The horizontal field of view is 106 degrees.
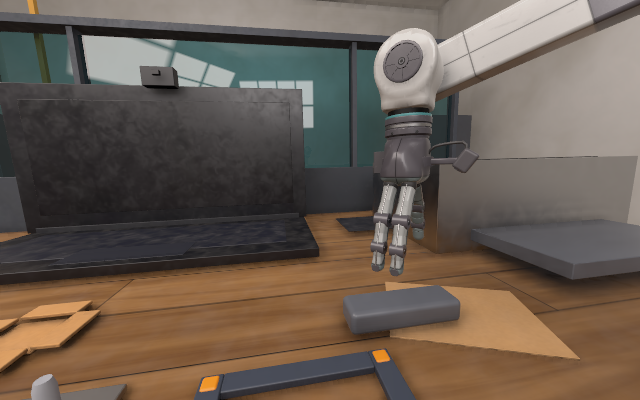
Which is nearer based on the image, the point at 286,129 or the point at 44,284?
the point at 44,284

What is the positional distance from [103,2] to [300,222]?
374.2cm

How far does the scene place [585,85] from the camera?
1.81 meters

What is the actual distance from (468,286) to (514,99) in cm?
270.9

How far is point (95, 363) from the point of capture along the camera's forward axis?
12.16 inches

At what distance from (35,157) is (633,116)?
3082 mm

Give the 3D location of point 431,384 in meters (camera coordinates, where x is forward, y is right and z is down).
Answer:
(0.268, 0.122, 0.202)

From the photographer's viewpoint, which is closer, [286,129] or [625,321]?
[625,321]

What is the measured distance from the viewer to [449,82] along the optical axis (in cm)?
33.4

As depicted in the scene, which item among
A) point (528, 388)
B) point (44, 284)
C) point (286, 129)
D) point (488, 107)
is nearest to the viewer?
point (528, 388)

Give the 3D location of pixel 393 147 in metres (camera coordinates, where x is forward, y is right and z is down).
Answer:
(0.308, 0.093, -0.066)

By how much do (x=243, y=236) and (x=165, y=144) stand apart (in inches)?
18.11

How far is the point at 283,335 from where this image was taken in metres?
0.35

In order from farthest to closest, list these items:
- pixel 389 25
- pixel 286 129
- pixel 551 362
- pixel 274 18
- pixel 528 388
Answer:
pixel 389 25 > pixel 274 18 > pixel 286 129 > pixel 551 362 > pixel 528 388

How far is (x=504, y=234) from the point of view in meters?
0.59

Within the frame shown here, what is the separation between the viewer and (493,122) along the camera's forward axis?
2.59 metres

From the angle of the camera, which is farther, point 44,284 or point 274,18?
point 274,18

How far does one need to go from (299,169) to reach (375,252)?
2.306ft

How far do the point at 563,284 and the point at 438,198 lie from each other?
279 millimetres

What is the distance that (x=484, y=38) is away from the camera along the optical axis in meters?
0.31

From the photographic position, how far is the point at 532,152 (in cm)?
221.3

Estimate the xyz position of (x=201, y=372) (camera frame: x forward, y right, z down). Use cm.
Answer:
(29.1, -14.1, 20.5)

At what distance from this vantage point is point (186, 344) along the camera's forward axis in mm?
338
